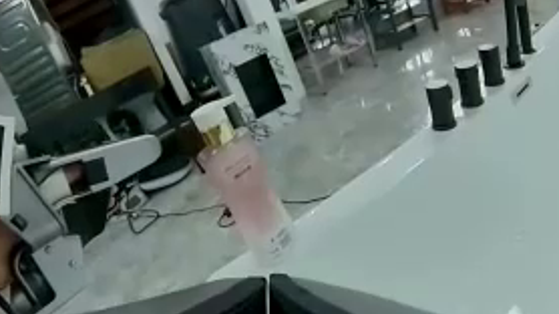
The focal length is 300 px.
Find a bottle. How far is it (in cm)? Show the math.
Location: (230, 158)
Opposite edges: (218, 194), (264, 170)
Span in pixels = √((264 − 218)² + (194 − 170)²) = 52 px
Actual span ≈ 6.3 cm
Distance = focal length × actual span / span in pixels = 300 × 6.3 / 52 = 36.3 cm
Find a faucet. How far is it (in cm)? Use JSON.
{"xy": [515, 13], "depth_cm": 53.7}
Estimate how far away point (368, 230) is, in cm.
41.9
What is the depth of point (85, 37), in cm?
319.4
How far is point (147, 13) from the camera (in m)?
2.46
